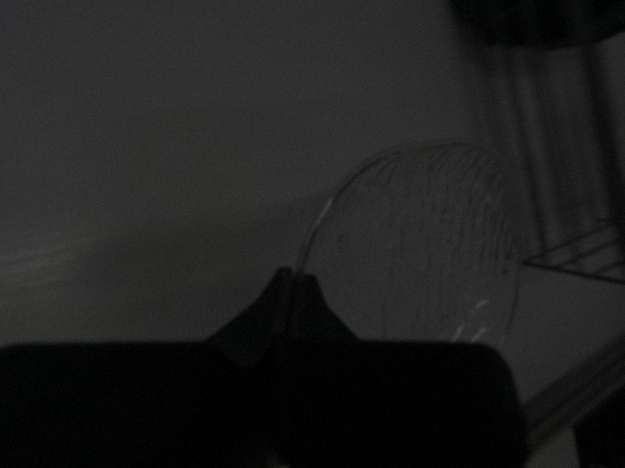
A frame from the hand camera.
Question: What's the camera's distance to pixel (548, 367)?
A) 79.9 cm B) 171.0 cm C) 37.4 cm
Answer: C) 37.4 cm

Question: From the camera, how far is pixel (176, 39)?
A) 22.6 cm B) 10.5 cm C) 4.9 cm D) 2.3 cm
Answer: A) 22.6 cm

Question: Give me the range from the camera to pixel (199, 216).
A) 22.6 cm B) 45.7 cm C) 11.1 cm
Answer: A) 22.6 cm

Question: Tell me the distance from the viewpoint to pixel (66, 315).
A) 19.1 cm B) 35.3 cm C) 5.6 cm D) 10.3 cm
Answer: A) 19.1 cm

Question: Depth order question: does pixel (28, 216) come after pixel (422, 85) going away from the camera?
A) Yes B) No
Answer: B) No

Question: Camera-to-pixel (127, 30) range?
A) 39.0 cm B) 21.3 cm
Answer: B) 21.3 cm

